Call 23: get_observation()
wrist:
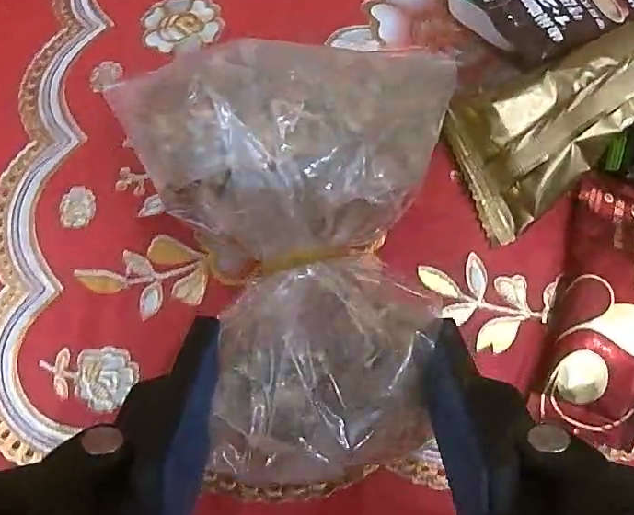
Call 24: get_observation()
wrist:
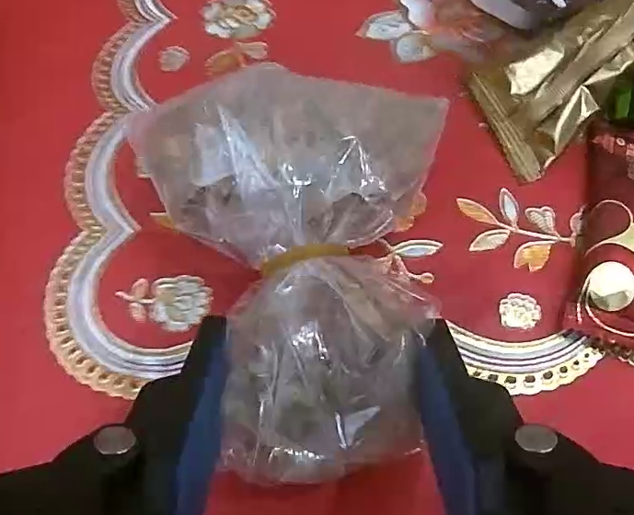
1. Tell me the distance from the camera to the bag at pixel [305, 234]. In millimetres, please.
It's roughly 120mm from the lens.
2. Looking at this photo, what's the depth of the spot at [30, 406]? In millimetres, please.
136mm.
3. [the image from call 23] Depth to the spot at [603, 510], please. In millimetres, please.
Estimated at 63mm.
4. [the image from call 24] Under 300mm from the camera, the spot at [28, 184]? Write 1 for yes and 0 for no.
1
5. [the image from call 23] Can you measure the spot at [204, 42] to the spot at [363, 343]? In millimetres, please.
The distance is about 112mm.
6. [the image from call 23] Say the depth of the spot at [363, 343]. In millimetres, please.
Roughly 110mm from the viewpoint.
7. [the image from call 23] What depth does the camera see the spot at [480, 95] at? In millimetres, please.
161mm from the camera.
